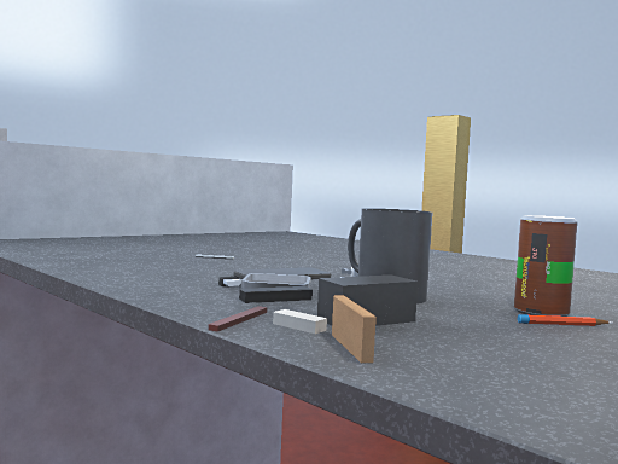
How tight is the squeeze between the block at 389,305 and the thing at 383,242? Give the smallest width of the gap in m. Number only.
0.055
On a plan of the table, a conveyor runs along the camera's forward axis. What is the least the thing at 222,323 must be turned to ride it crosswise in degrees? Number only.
66
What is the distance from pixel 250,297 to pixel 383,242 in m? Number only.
0.184
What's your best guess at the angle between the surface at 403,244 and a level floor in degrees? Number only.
90
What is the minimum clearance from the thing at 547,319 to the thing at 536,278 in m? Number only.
0.025
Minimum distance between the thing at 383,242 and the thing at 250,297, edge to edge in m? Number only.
0.071
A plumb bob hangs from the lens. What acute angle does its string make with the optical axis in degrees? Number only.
86
